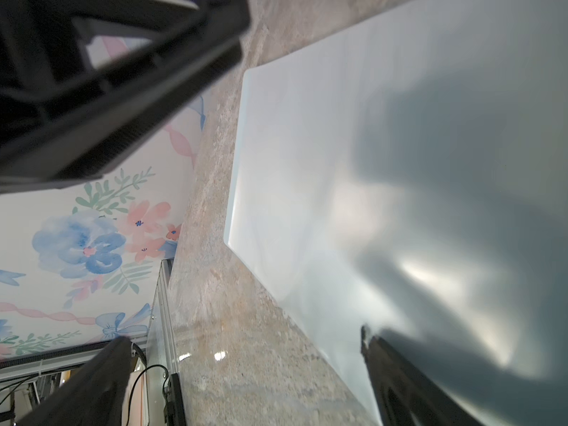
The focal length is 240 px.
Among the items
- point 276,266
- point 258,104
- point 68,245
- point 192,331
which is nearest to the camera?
point 276,266

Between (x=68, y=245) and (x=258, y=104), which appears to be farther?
(x=68, y=245)

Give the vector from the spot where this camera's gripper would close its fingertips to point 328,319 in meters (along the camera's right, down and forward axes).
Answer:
(0.034, 0.001, 0.034)

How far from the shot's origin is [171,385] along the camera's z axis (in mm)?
350

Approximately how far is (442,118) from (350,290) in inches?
2.94

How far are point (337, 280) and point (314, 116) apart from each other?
86 millimetres

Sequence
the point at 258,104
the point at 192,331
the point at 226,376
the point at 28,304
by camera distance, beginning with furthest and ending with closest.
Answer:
the point at 28,304
the point at 192,331
the point at 226,376
the point at 258,104

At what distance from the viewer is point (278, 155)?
168 millimetres

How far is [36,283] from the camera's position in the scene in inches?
14.67

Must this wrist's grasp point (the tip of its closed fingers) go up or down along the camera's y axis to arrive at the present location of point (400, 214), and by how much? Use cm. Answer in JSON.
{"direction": "up", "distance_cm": 5.0}

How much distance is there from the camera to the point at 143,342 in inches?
23.65

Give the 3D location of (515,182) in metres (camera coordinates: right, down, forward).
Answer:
(0.066, -0.008, 0.078)

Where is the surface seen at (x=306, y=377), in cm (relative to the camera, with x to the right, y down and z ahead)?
(1.2, 8.8, 14.0)

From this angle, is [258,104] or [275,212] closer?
[275,212]

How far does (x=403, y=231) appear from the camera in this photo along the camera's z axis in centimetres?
10.2

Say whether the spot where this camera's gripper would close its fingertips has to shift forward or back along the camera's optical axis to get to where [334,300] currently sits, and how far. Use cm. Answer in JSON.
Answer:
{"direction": "forward", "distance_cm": 3.1}

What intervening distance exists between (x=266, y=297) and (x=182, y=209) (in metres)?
0.327

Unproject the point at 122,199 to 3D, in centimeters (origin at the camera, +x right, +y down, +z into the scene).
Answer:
(-27.1, -2.1, 36.7)

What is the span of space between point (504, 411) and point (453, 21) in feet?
0.380

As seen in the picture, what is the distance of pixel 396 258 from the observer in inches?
4.05

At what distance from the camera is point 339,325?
123mm

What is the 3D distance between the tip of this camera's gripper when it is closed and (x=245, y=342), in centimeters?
11.4

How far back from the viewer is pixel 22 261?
0.340m

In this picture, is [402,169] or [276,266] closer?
[402,169]

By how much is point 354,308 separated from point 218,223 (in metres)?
0.171

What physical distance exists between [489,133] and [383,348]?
0.073 metres

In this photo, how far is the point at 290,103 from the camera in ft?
0.525
